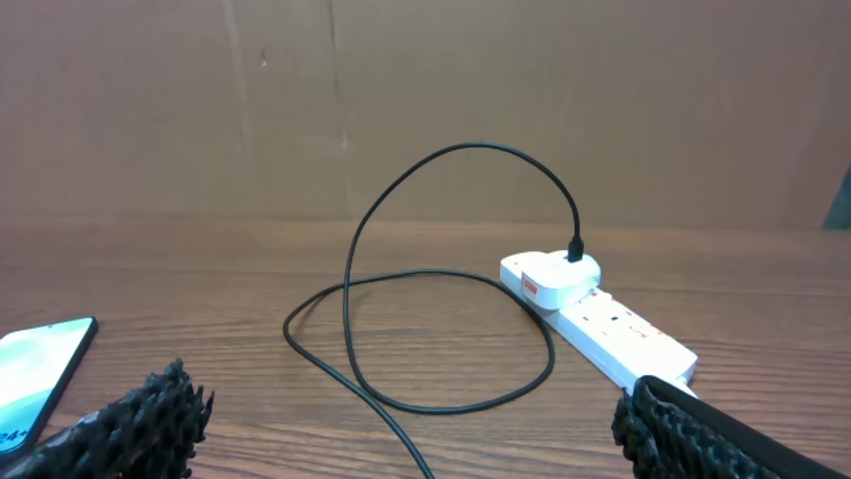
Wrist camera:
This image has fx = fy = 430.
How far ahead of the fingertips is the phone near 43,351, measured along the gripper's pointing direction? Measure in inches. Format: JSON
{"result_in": 8.9}
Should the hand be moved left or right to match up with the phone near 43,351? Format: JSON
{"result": "left"}
